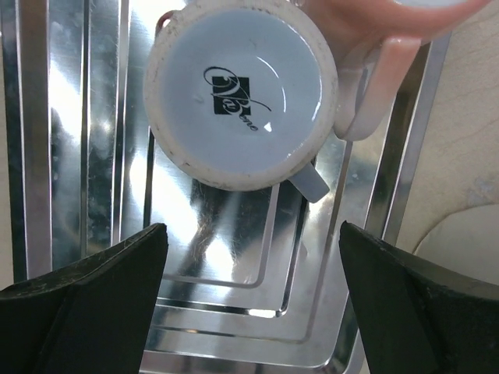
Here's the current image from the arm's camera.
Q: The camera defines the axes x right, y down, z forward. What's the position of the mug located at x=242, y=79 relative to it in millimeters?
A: [-5, -40, 109]
